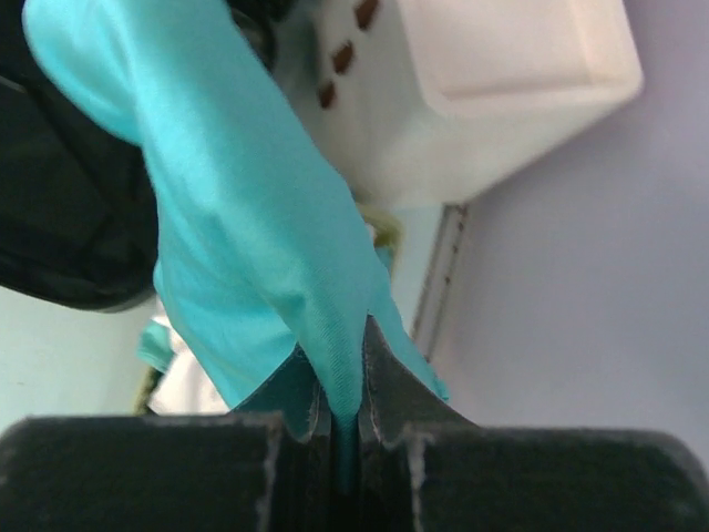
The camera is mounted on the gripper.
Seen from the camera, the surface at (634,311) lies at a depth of 377 millimetres.
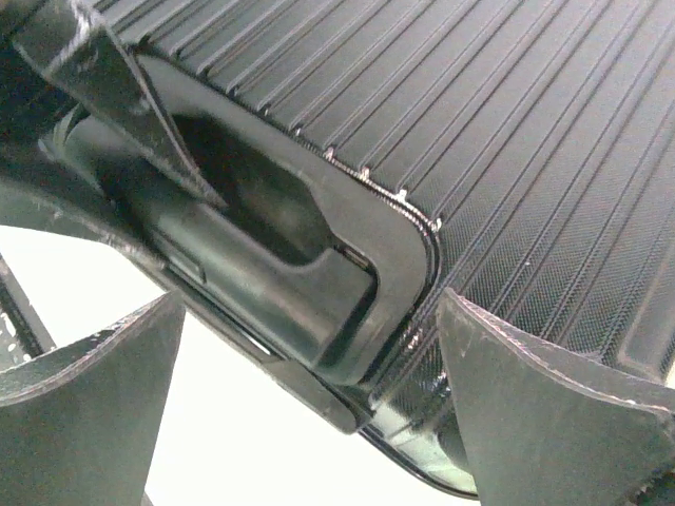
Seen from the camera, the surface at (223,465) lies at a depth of 339 millimetres.
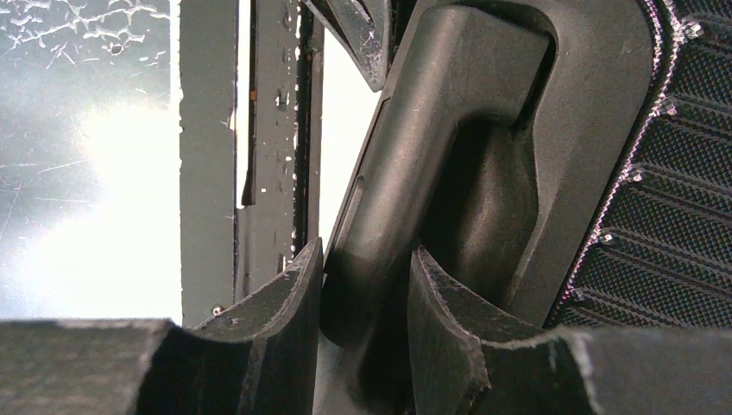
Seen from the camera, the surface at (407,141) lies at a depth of 126 millimetres.
